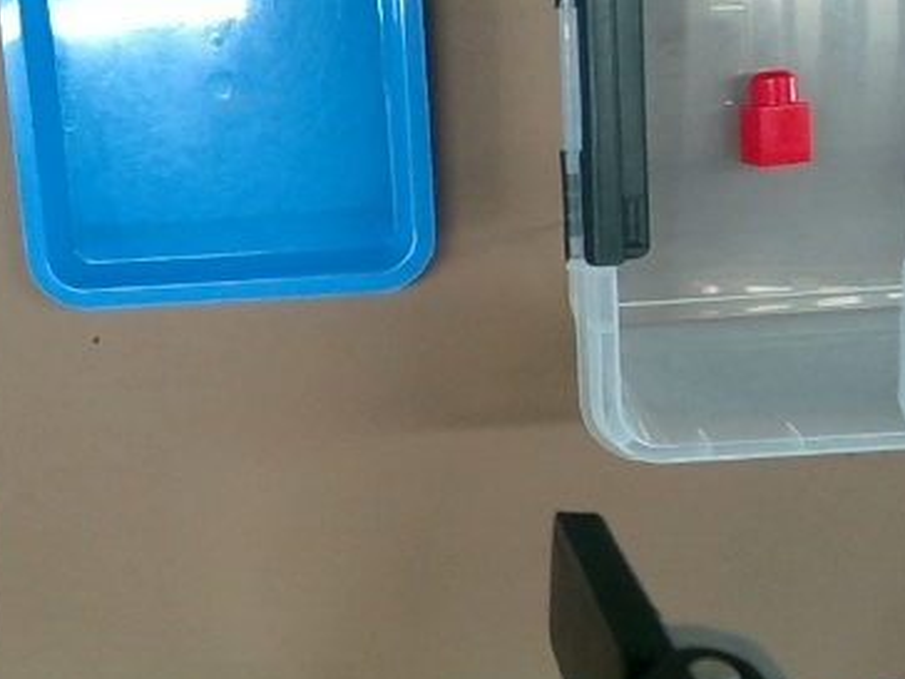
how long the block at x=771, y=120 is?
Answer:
Best guess, 6.0 cm.
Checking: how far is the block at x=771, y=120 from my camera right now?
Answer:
58.4 cm from the camera.
